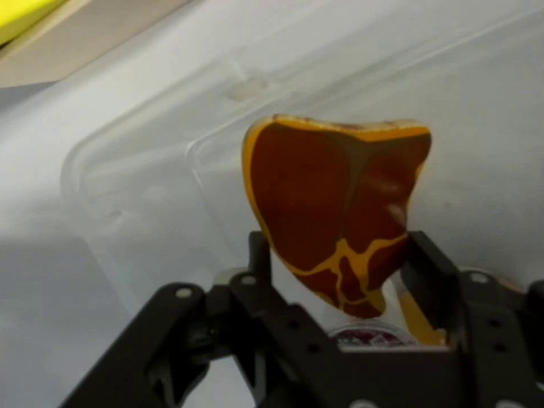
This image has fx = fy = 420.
Input: Which is farther away in this picture, the spot at 371,46 or the spot at 130,118? Answer in a sentence.
Output: The spot at 130,118 sits farther back.
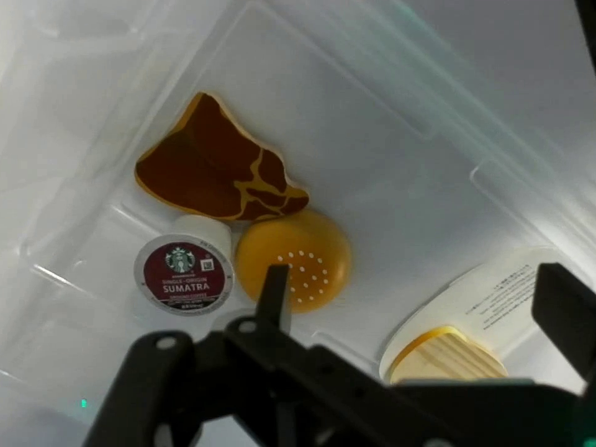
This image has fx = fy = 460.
Input: Which is farther away in this picture, the spot at 454,373 or the spot at 0,121? Answer in a sentence.
Output: The spot at 454,373 sits farther back.
